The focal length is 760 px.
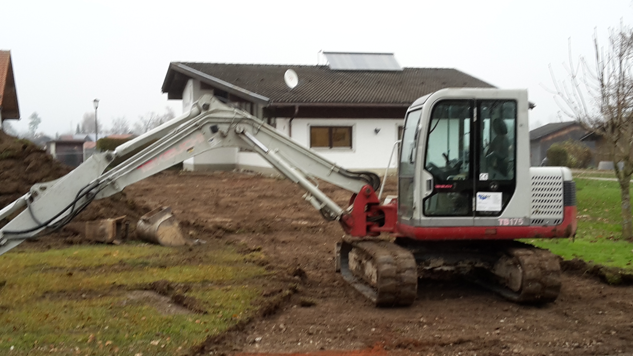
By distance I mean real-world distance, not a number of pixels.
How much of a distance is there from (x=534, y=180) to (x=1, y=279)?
7.55 m

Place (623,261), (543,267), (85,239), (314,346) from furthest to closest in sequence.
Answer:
(85,239), (623,261), (543,267), (314,346)

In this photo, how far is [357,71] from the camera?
34628 millimetres

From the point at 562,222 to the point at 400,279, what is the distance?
2.29 metres

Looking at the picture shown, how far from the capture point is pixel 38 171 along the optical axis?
17.9m

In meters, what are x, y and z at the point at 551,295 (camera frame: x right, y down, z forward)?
(2.92, 1.46, 9.31)

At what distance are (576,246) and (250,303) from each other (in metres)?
7.46

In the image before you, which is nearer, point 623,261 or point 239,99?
point 623,261

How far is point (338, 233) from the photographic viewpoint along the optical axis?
17518mm

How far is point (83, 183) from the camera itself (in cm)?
981

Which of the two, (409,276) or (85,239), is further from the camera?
(85,239)

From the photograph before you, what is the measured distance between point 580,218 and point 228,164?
19.7 m

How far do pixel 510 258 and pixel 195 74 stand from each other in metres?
24.0

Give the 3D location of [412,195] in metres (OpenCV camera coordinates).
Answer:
(1.21, 0.22, 9.45)

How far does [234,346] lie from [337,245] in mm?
4488

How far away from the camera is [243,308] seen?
29.9 feet

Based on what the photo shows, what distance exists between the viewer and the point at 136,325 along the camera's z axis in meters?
8.25

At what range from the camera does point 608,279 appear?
10.8 metres

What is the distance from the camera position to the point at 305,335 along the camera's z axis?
8.20 metres

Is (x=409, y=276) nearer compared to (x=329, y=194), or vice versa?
(x=409, y=276)

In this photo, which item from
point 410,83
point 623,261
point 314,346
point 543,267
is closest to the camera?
point 314,346

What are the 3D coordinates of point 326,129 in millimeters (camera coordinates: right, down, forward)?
(408, -1951, 30385)

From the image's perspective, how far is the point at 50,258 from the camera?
1302cm
